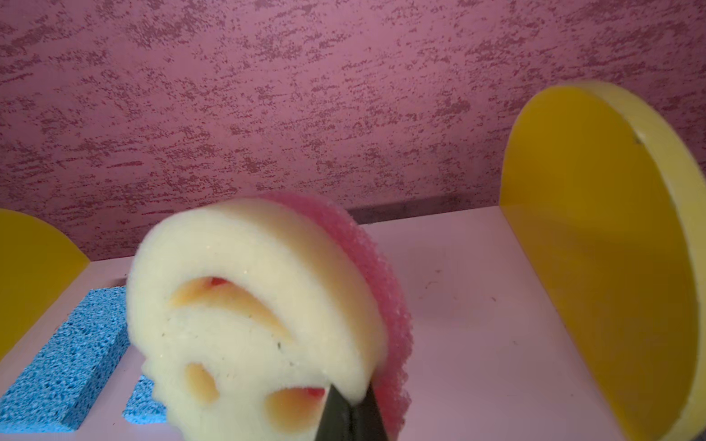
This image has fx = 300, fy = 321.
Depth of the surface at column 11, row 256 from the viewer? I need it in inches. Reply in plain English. Looking through the camera, the surface at column 11, row 256 is about 11.8 in away.
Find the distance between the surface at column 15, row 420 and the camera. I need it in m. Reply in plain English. The surface at column 15, row 420 appears at a camera distance of 0.214 m.
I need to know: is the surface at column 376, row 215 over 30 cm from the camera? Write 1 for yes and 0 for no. 1
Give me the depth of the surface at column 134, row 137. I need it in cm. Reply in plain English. The depth of the surface at column 134, row 137 is 42.4 cm.
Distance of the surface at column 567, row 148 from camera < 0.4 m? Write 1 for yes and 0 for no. 1
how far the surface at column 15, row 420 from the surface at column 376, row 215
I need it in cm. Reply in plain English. The surface at column 15, row 420 and the surface at column 376, row 215 sit about 41.5 cm from each other.
